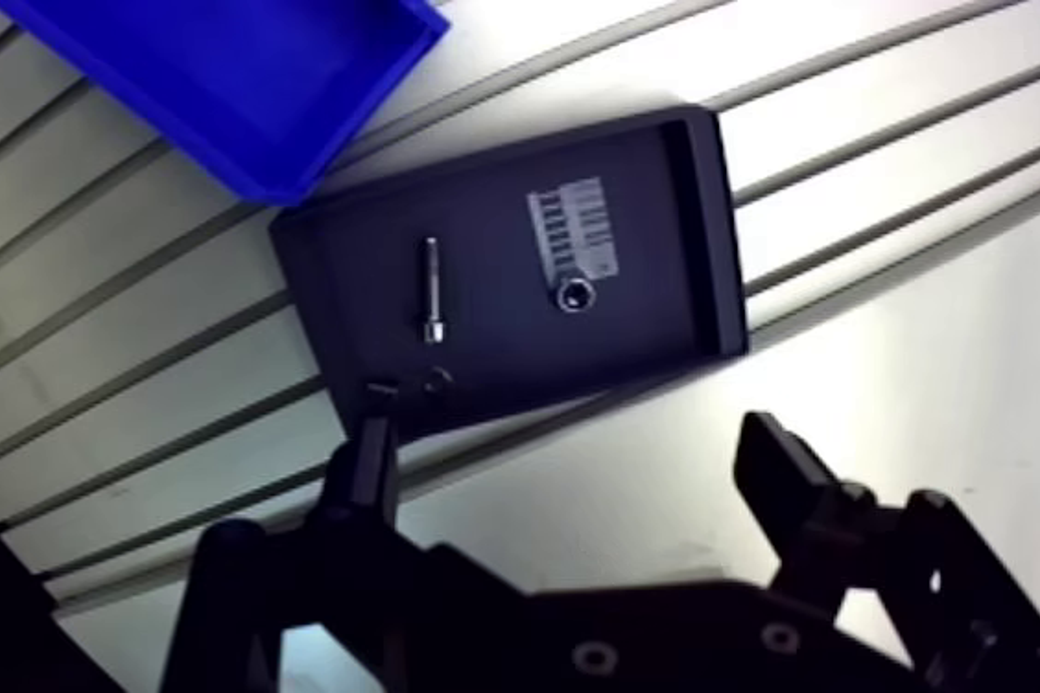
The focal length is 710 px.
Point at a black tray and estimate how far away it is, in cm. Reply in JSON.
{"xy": [685, 240], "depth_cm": 33.3}
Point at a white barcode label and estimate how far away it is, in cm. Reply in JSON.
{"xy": [568, 222], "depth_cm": 33.2}
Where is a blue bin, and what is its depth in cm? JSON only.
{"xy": [240, 76], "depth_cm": 30.7}
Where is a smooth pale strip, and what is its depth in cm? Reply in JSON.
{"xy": [886, 369], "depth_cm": 36.0}
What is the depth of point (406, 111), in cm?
31.6
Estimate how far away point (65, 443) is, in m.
0.39
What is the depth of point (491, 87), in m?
0.32
